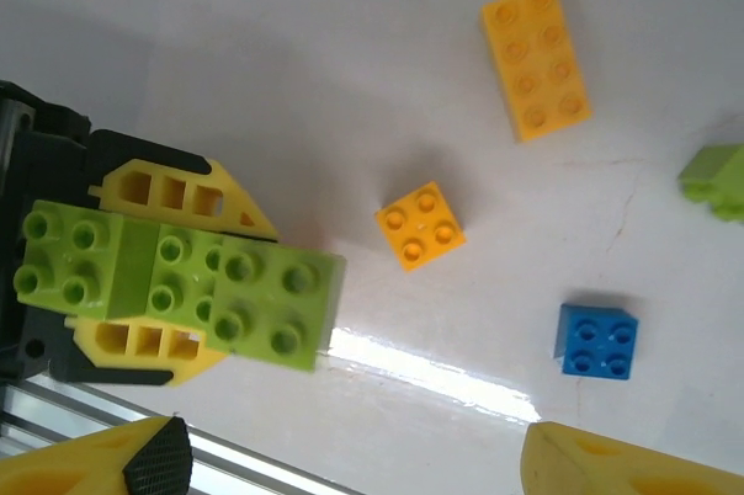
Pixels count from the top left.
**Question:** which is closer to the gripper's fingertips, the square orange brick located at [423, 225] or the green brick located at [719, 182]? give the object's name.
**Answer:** the square orange brick

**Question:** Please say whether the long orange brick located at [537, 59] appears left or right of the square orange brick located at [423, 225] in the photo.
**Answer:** right

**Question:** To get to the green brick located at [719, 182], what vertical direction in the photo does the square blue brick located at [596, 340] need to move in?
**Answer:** up

